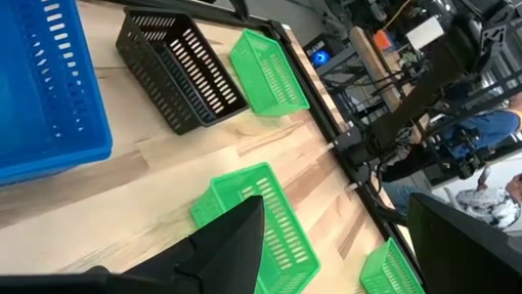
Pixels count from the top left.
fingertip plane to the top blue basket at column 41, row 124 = 17.0 centimetres
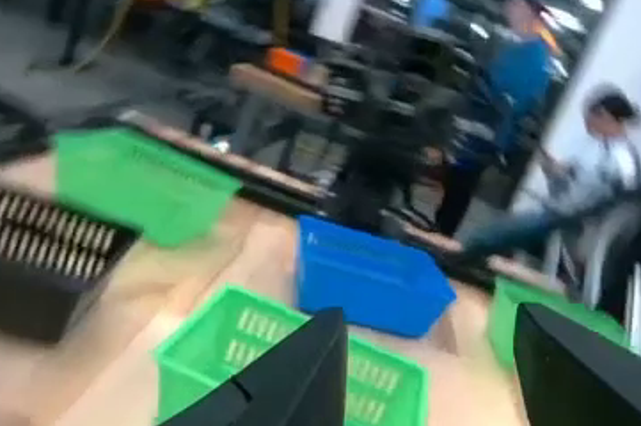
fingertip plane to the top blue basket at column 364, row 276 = 38.5 centimetres
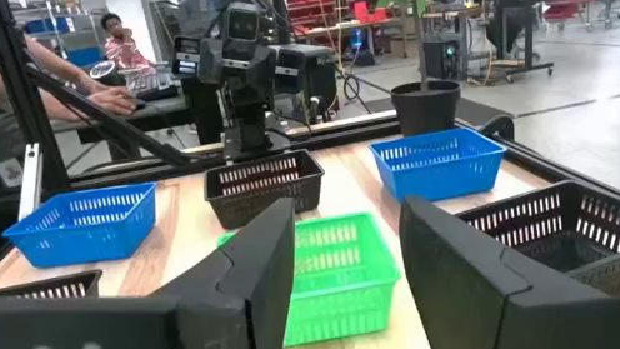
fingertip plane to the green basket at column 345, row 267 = 23.2 centimetres
